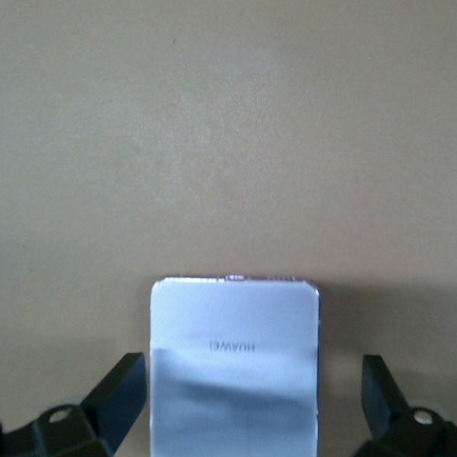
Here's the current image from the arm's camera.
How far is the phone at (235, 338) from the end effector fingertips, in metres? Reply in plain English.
The gap between the jaw tips and the phone at (235, 338) is about 0.023 metres.
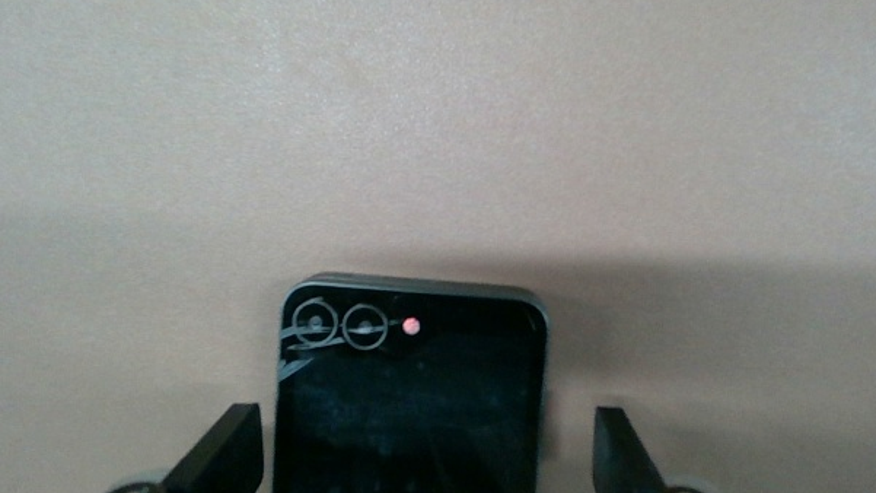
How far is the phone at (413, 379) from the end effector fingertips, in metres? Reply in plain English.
The gap between the jaw tips and the phone at (413, 379) is about 0.025 metres.
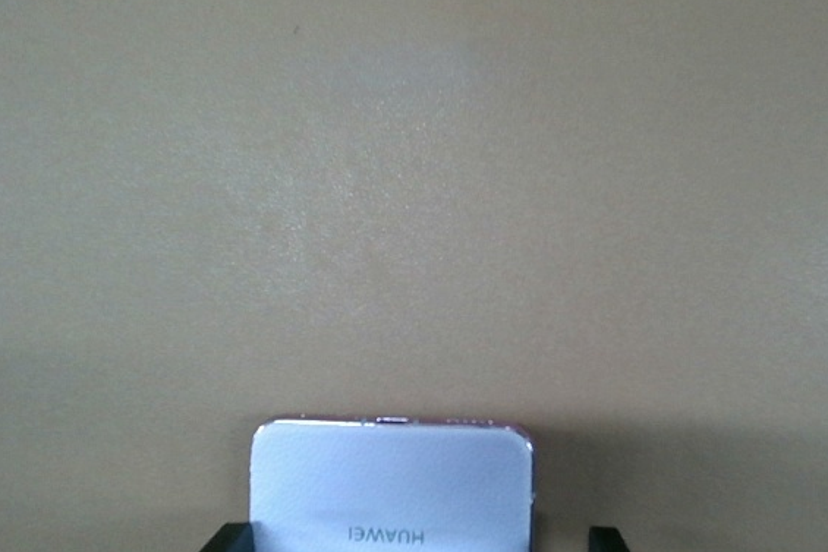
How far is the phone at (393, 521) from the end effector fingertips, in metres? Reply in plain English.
The gap between the jaw tips and the phone at (393, 521) is about 0.024 metres.
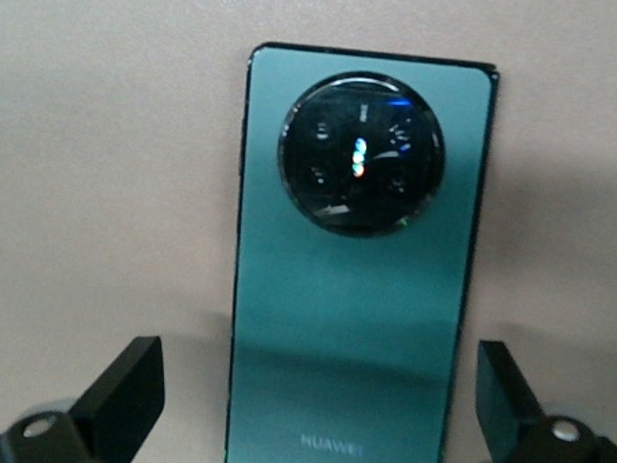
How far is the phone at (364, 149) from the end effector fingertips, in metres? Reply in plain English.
The gap between the jaw tips and the phone at (364, 149) is about 0.065 metres.
